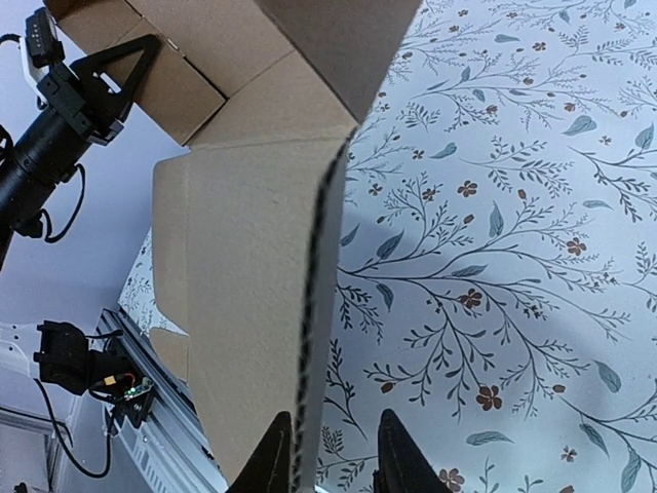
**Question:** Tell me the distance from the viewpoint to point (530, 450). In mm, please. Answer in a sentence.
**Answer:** Point (530, 450) sits about 172 mm away.

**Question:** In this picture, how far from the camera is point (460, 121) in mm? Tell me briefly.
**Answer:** Depth: 314 mm.

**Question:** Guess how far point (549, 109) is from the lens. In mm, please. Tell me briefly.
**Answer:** Approximately 260 mm.

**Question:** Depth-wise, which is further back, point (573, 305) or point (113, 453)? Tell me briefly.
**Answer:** Looks like point (113, 453).

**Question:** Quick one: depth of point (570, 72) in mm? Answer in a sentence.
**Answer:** I'd estimate 260 mm.

